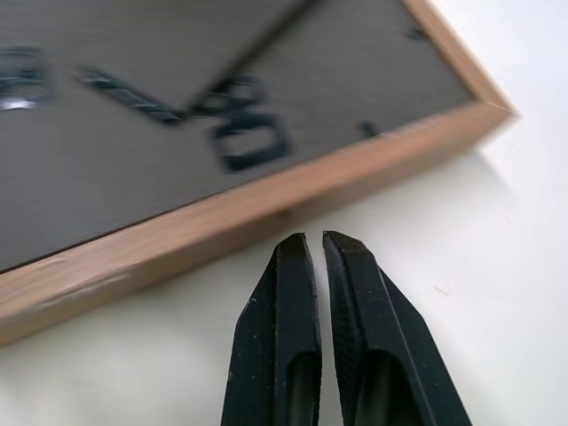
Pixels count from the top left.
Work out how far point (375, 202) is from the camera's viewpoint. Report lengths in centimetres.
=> 11
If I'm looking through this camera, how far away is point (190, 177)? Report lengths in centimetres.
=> 9
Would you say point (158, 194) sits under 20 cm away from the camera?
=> Yes.
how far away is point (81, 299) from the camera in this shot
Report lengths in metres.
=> 0.08
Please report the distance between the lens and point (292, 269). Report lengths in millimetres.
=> 74
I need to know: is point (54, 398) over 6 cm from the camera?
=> Yes.
